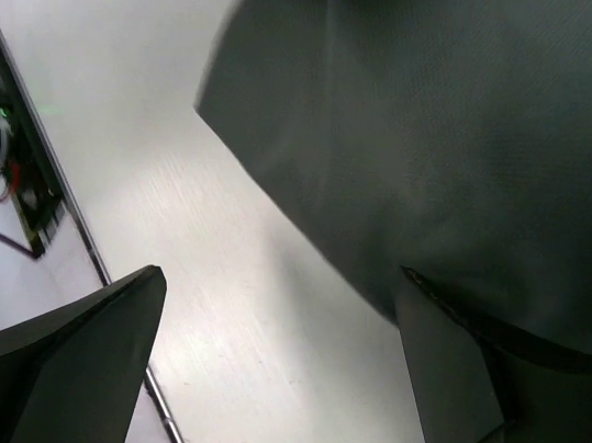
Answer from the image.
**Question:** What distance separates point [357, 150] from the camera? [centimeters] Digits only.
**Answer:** 16.9

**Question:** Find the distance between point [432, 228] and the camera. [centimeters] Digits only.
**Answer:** 15.4

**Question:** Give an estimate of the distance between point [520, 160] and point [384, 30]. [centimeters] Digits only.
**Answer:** 6.6

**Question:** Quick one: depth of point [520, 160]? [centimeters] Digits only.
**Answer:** 13.0

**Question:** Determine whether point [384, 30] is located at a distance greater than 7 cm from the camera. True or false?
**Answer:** True

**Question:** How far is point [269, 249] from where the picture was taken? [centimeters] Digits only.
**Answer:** 23.2

